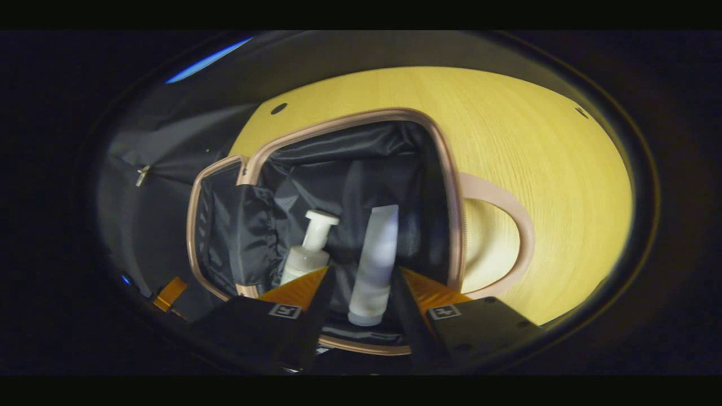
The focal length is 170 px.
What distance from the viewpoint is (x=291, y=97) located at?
24.7 cm

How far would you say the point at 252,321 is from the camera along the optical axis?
5.1 cm

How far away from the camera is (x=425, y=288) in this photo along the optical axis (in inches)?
4.05

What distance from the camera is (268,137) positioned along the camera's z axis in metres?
0.280

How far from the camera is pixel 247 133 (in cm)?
30.8

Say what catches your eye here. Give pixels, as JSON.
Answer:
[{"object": "yellow wooden tabletop", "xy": [536, 129]}]

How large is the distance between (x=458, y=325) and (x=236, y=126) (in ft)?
2.113

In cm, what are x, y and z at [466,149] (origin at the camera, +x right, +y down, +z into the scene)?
(12.7, -9.1, 15.9)

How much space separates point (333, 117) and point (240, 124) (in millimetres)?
370

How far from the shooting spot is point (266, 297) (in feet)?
0.274

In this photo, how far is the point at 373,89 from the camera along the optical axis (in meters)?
0.195

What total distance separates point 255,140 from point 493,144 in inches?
18.06

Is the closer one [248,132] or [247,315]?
[247,315]

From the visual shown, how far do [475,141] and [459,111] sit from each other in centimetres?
6.4

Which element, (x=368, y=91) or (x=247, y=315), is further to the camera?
(x=368, y=91)

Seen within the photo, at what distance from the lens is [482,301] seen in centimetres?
6.6

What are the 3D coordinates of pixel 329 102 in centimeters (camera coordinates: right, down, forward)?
(-5.5, -22.2, 22.3)
